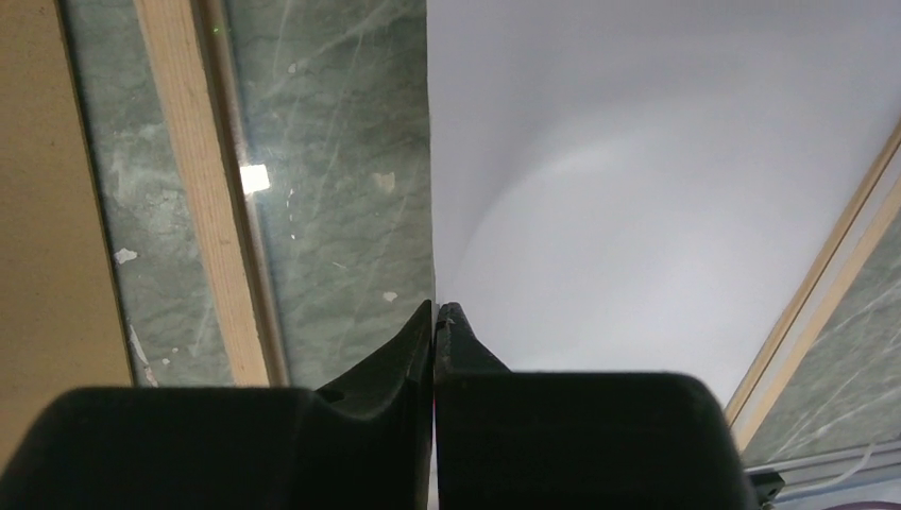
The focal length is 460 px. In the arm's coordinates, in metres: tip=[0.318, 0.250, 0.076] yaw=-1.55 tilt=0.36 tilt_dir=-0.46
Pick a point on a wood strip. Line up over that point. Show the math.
Wood strip: at (226, 276)
Where the gripper would land: (420, 215)
Error right in the picture ≈ -0.080 m
Error up in the picture ≈ -0.008 m
Picture right, in the arm's axes = (cos(yaw), sin(yaw)) = (cos(-1.55), sin(-1.55)) = (0.021, -1.000)
Picture up, in the arm's axes = (-sin(yaw), cos(yaw)) = (1.000, 0.021)
Move = error right × picture right + error up × picture up = -0.080 × (0.021, -1.000) + (-0.008) × (1.000, 0.021) = (-0.010, 0.080) m
Target = tip + move = (0.318, 0.250) + (-0.010, 0.080) = (0.308, 0.330) m
Length of the move = √((-0.010)² + 0.080²) = 0.081 m
Lined up before the move (within 0.02 m)? 0.081 ≥ 0.02, so no
